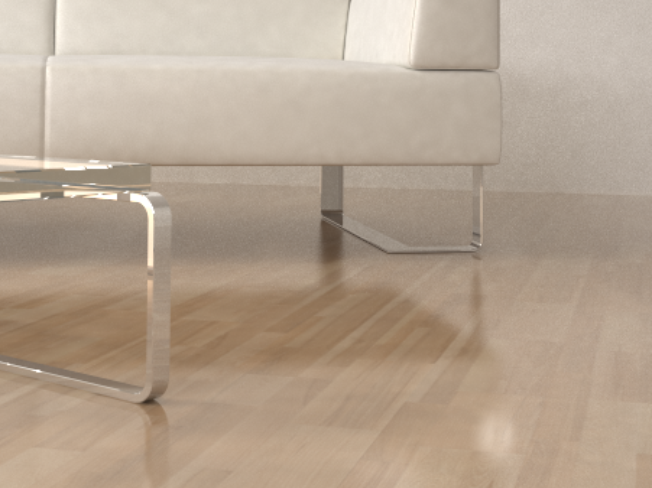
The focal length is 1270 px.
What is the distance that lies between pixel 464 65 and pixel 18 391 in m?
1.31

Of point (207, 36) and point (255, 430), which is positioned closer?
point (255, 430)

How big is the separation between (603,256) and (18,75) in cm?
122

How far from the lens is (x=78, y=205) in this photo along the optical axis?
362 cm

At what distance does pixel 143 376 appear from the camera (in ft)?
4.93

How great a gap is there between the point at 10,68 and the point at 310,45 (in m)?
0.90

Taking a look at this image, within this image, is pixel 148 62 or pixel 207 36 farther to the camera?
pixel 207 36

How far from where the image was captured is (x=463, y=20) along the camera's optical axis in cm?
245

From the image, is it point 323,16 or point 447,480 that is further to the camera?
point 323,16

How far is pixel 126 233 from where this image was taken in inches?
116

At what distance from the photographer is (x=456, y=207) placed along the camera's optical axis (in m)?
3.68

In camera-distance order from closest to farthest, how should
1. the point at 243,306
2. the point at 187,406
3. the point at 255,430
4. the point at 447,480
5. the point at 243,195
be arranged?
the point at 447,480 → the point at 255,430 → the point at 187,406 → the point at 243,306 → the point at 243,195

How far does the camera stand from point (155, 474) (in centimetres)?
114

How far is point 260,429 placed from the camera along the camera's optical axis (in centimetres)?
128

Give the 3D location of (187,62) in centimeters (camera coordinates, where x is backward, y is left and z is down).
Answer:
(-239, 27, -34)

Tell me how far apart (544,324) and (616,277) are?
51 centimetres

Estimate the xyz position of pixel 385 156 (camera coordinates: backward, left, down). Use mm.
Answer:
(-2459, -115, -169)

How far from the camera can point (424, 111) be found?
2.46 m

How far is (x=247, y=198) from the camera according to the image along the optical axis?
391 centimetres

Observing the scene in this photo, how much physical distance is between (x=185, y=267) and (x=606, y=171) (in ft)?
7.08

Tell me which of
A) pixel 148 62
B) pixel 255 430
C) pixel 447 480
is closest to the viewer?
pixel 447 480

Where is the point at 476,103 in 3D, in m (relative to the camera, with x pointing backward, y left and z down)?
(-2.48, -0.30, -0.28)

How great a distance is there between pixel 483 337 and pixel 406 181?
8.57 ft
